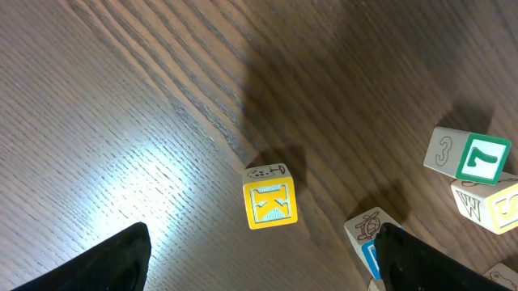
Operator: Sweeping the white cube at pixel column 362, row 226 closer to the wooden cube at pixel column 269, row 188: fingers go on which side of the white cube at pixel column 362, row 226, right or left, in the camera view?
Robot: Right
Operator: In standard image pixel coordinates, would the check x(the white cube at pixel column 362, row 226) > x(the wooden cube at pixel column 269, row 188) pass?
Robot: Yes
